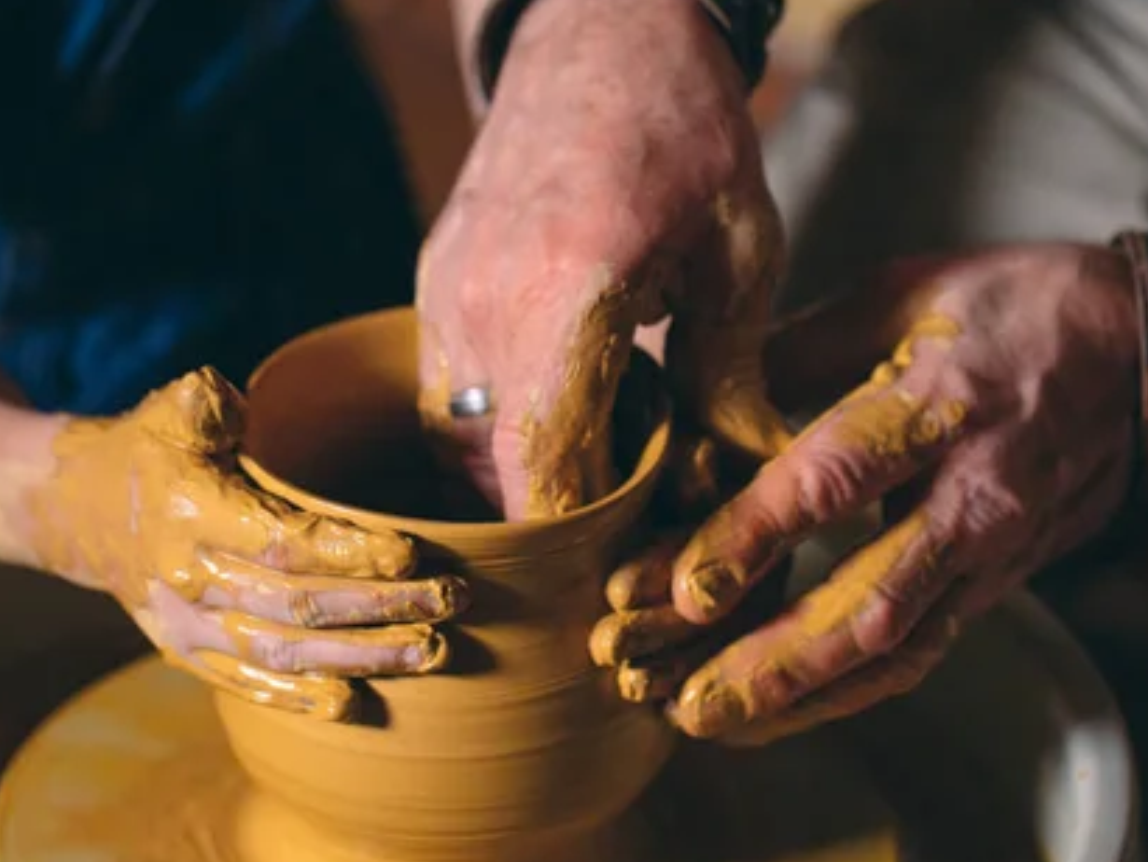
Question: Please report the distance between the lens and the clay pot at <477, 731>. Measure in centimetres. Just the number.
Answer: 95.9

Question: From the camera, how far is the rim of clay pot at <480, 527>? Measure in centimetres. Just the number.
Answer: 92.4

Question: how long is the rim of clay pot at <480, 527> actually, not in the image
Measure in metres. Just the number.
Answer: 0.137

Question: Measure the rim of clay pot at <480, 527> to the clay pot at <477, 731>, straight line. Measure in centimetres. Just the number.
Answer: 7.6

